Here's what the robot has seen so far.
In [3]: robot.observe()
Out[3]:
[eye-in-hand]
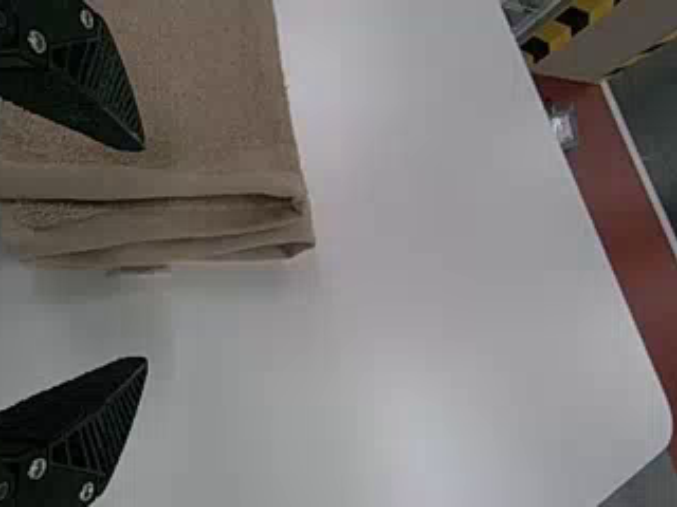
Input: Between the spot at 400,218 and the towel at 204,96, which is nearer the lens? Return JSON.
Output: {"value": "towel at 204,96"}
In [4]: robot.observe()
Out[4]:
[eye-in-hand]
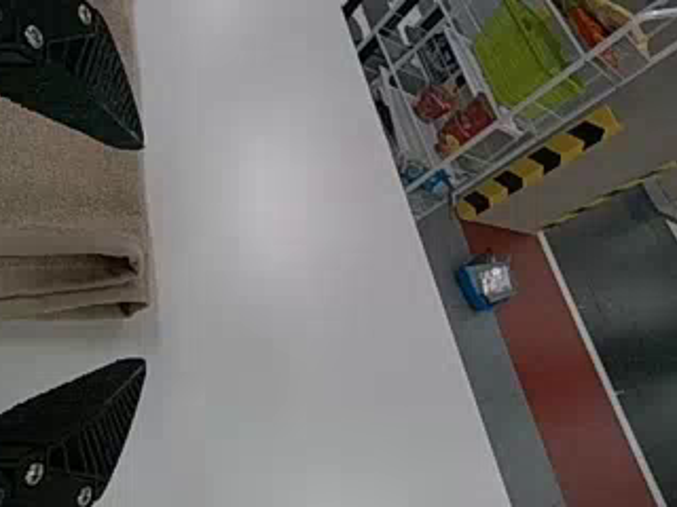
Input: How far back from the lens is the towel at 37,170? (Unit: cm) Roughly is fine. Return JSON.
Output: {"value_cm": 30}
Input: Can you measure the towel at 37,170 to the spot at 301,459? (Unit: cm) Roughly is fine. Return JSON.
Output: {"value_cm": 28}
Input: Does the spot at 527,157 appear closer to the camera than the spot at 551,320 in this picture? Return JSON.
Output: {"value": true}
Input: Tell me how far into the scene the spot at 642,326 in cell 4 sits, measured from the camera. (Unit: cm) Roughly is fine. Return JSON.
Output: {"value_cm": 351}
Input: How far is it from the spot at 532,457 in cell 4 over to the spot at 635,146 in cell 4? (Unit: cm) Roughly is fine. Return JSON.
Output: {"value_cm": 148}
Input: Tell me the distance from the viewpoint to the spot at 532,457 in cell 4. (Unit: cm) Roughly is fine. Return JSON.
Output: {"value_cm": 197}
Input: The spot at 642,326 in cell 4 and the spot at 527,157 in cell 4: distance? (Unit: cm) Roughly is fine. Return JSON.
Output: {"value_cm": 223}
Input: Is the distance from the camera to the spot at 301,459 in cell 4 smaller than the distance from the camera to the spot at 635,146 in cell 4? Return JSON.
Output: {"value": true}
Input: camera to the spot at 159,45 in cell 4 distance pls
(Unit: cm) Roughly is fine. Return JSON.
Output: {"value_cm": 44}
